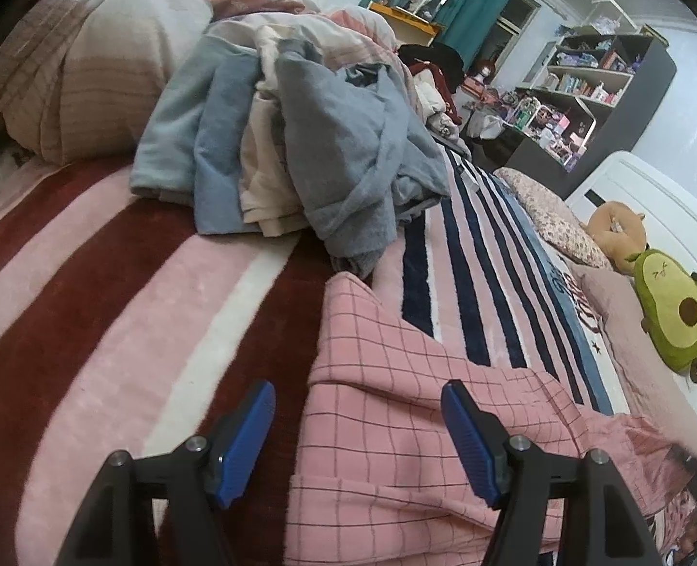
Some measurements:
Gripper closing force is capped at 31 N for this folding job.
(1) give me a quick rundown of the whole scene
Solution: A bed with a striped blanket has a pink checked garment lying in front of the gripper and a pile of grey-blue and cream clothes behind it. Pillows and plush toys, including a green avocado, sit by the white headboard on the right. A dark shelving unit full of small items stands in the background.
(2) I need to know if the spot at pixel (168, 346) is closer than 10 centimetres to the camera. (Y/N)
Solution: N
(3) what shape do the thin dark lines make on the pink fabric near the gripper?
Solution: Squares in a grid
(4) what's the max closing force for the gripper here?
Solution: The gripper closing force is capped at 31 N.
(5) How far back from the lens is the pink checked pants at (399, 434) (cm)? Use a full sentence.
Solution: The distance between the camera and the pink checked pants at (399, 434) comes out to 13.5 centimetres.
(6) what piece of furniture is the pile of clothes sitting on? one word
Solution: Bed
